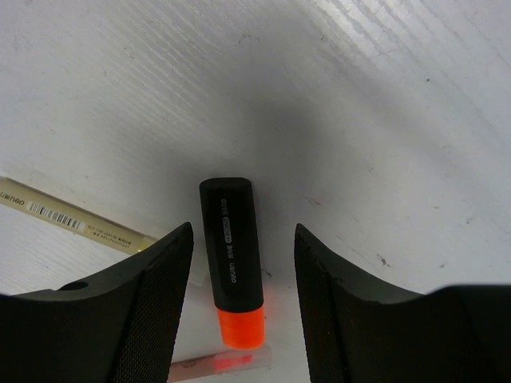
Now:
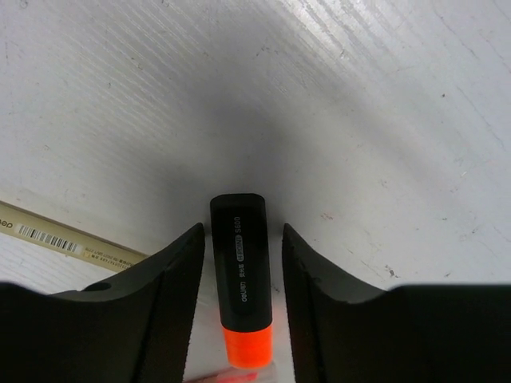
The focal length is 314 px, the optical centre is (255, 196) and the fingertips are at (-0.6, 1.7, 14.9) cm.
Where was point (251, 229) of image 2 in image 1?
[238, 214]
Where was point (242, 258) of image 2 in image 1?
[230, 240]
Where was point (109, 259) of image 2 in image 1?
[109, 237]
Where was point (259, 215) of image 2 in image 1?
[246, 198]
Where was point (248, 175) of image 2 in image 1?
[236, 159]
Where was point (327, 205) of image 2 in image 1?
[316, 190]
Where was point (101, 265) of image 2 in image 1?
[102, 242]
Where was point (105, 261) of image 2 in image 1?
[105, 238]
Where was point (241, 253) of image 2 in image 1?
[229, 234]
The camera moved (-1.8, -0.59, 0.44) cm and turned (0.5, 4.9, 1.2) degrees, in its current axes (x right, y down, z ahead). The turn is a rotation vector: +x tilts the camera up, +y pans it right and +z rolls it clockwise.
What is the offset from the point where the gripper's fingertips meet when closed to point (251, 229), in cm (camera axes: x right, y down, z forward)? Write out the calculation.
In image 1: (238, 214)
Lens distortion: small
Corrected for the turn = (238, 214) rotated by (-0.5, -4.9, -1.2) degrees = (211, 218)
Parallax in x = 211 - 251 = -40 px
Pixels from centre = 211 - 255 = -44 px
Depth = (focal length * move right - pixels from centre * move ahead) / parallax = (314 * (-1.8) - (-44) * 0.44) / (-40) = (-565.2 - (-19.36)) / (-40) = -545.84 / (-40) = 13.6 cm
Right of the camera = (x - centre x) * depth / focal length = (251 - 255) * 13.6 / 314 = -0.2 cm
Down from the camera = (y - centre y) * depth / focal length = (229 - 196) * 13.6 / 314 = 1.4 cm
From the fingertips = (right, down, depth) - fingertips = (-0.2, 1.4, 13.6) - (-0.6, 1.7, 14.9) = (0.4, -0.3, -1.3) cm
Would the fingertips close on that exact spot? maybe
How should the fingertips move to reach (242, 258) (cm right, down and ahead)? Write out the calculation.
In image 1: (230, 240)
Lens distortion: small
Corrected for the turn = (230, 240) rotated by (-0.5, -4.9, -1.2) degrees = (204, 244)
Parallax in x = 204 - 242 = -38 px
Pixels from centre = 204 - 255 = -51 px
Depth = (focal length * move right - pixels from centre * move ahead) / parallax = (314 * (-1.8) - (-51) * 0.44) / (-38) = (-565.2 - (-22.44)) / (-38) = -542.76 / (-38) = 14.3 cm
Right of the camera = (x - centre x) * depth / focal length = (242 - 255) * 14.3 / 314 = -0.6 cm
Down from the camera = (y - centre y) * depth / focal length = (258 - 196) * 14.3 / 314 = 2.8 cm
From the fingertips = (right, down, depth) - fingertips = (-0.6, 2.8, 14.3) - (-0.6, 1.7, 14.9) = (0.0, 1.1, -0.6) cm
Would the fingertips close on that exact spot? yes
